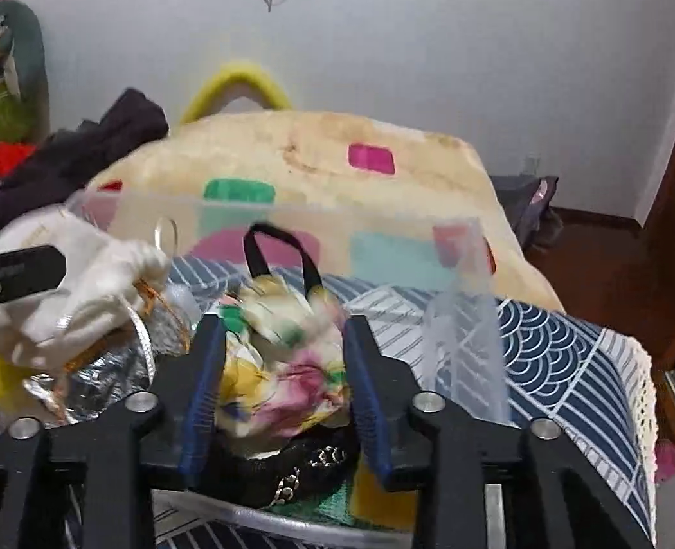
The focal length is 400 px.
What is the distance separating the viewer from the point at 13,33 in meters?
0.971

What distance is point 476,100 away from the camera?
4.700ft

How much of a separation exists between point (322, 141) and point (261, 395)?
2.156 feet

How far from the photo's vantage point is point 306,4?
1182 mm

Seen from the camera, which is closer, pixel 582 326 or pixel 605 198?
pixel 582 326

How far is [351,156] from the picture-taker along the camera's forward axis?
0.704 m

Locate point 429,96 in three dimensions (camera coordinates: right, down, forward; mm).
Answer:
(381, -685, 1425)

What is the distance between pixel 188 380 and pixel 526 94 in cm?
174.0

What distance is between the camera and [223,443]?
122 millimetres

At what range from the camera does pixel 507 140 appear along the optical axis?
1.548 metres

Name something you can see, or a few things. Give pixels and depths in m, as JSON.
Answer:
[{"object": "floral fabric pouch", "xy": [286, 359], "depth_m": 0.145}, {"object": "white pouch", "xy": [74, 294], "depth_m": 0.134}, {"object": "box", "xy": [463, 333], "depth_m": 0.197}]

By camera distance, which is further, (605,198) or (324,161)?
(605,198)

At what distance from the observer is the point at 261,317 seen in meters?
0.151

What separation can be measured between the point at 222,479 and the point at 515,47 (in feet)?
5.524

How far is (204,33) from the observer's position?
1226 mm

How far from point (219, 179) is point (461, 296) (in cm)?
42.9

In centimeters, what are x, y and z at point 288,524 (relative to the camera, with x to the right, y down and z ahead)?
(-1.2, 7.5, 10.1)
